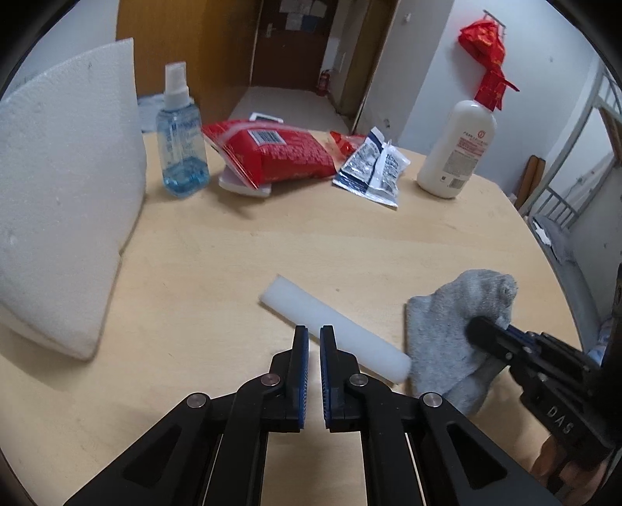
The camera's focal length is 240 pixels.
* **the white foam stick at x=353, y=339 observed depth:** 14cm
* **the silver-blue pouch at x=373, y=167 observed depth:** 26cm
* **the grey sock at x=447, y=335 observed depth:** 14cm
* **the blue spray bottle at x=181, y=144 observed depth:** 16cm
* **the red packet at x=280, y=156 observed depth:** 18cm
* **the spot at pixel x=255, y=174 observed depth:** 17cm
